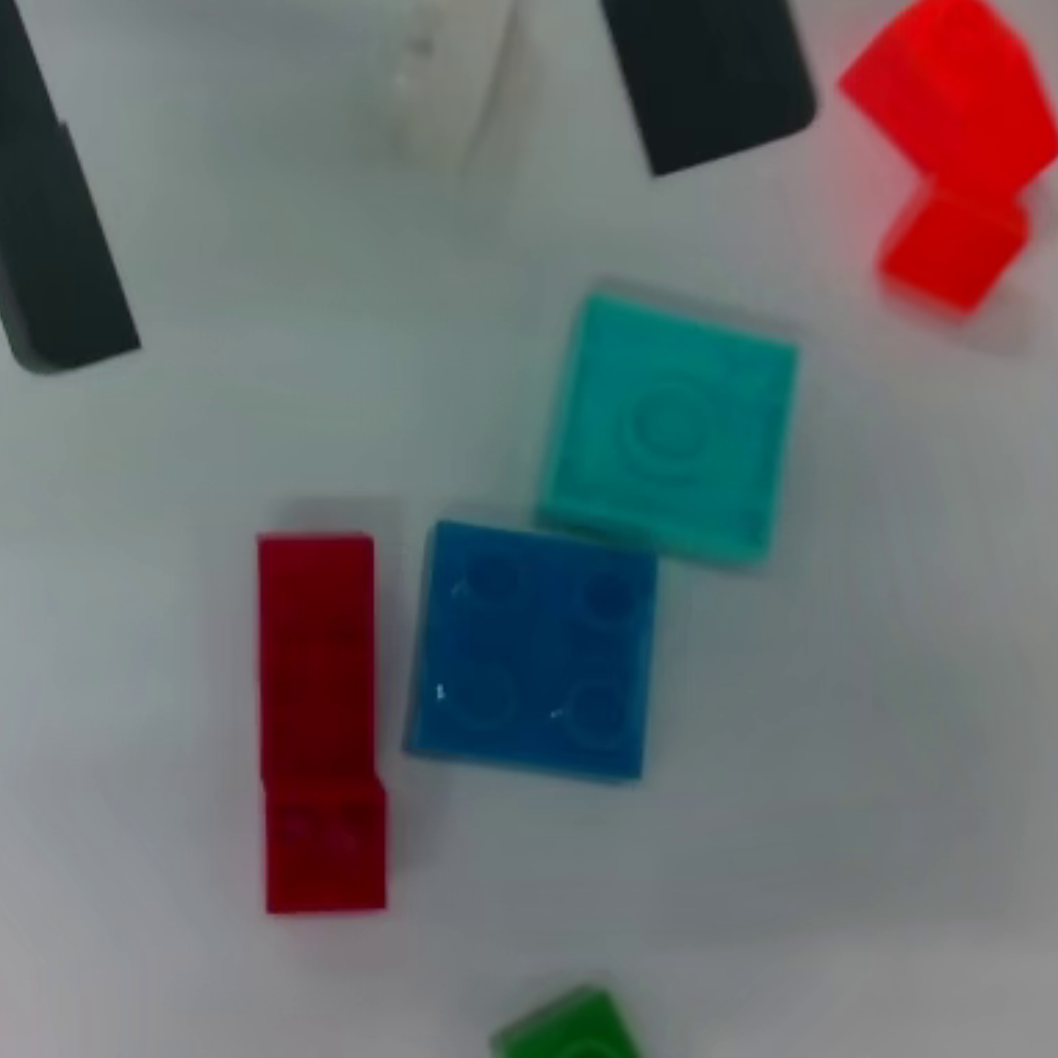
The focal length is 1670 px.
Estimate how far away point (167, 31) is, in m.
0.25
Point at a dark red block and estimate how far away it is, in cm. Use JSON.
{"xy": [325, 823], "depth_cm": 21.6}
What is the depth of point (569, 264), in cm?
25.2
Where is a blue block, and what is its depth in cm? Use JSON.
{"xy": [541, 621], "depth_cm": 22.7}
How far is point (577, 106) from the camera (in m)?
0.26
